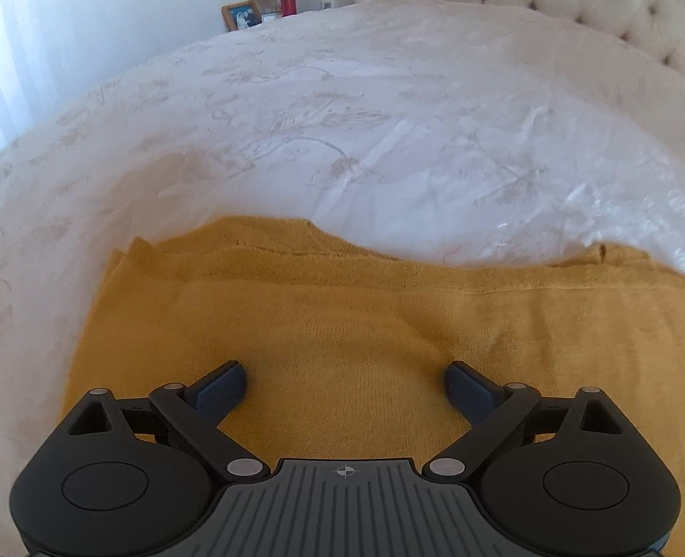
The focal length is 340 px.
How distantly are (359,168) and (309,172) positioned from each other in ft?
0.118

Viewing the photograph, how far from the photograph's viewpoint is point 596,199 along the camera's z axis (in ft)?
0.729

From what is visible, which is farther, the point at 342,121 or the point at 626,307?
the point at 342,121

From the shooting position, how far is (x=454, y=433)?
4.58 inches

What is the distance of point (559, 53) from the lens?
1.722ft

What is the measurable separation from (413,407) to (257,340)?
0.071 meters

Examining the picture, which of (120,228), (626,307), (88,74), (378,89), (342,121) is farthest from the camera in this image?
(88,74)

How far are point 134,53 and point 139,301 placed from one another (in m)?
1.367

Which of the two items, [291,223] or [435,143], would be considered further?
[435,143]

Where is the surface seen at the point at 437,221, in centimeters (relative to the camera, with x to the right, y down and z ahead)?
(5.8, -3.5, 20.2)

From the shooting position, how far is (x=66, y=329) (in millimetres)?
157

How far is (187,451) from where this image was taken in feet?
0.221

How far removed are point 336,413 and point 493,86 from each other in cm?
46.1

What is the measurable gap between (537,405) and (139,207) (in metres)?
0.268

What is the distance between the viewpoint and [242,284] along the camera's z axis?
0.164m

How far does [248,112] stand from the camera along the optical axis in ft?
1.039

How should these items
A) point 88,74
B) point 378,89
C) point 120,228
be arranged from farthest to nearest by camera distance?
point 88,74 > point 378,89 > point 120,228

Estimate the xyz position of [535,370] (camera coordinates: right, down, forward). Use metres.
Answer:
(0.086, 0.040, 0.131)

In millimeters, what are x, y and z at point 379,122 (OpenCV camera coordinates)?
(34, -141, 287)

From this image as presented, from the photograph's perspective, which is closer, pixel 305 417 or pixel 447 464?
pixel 447 464

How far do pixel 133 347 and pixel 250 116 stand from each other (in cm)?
25.9

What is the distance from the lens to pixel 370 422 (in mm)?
120

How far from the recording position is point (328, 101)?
0.324 metres
